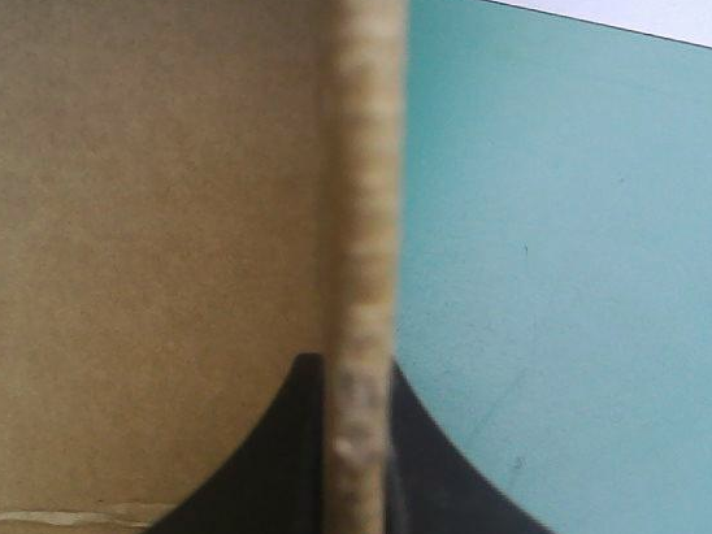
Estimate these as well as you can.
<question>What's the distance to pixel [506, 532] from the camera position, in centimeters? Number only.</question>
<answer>6.9</answer>
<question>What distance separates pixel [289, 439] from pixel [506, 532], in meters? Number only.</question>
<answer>0.031</answer>
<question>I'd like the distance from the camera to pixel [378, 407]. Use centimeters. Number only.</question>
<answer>9.8</answer>
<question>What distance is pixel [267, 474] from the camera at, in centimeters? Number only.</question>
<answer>8.0</answer>
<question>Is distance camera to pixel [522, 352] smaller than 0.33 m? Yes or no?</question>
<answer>No.</answer>
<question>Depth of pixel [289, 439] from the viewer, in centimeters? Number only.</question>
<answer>8.8</answer>
